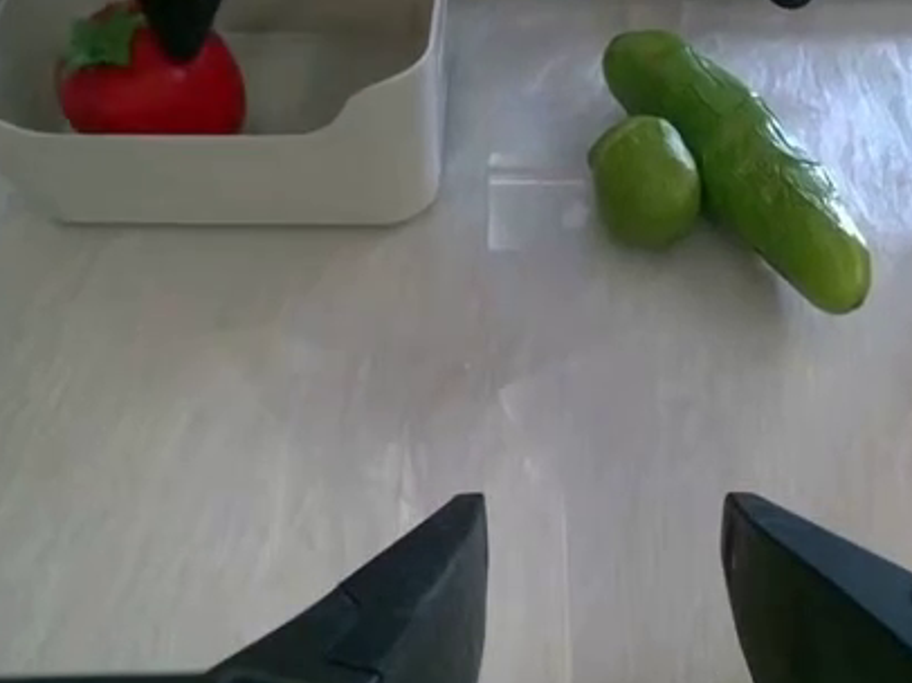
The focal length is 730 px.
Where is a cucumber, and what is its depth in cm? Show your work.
Pixel: (769, 192)
Opposite edges: (703, 203), (783, 130)
Apparent span = sqrt((783 - 703)^2 + (203 - 130)^2) = 108 px
Real span: about 4.2 cm
Depth = focal length * real span / apparent span = 730 * 4.2 / 108 = 28.4 cm
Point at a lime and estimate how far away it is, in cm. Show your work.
Pixel: (639, 160)
Opposite edges: (617, 126), (674, 241)
Apparent span = sqrt((674 - 617)^2 + (241 - 126)^2) = 128 px
Real span: about 5.2 cm
Depth = focal length * real span / apparent span = 730 * 5.2 / 128 = 29.7 cm
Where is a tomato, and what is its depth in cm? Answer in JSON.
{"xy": [129, 93], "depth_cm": 28.4}
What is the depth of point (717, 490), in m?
0.273
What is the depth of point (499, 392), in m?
0.290
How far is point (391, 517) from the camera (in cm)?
26.7
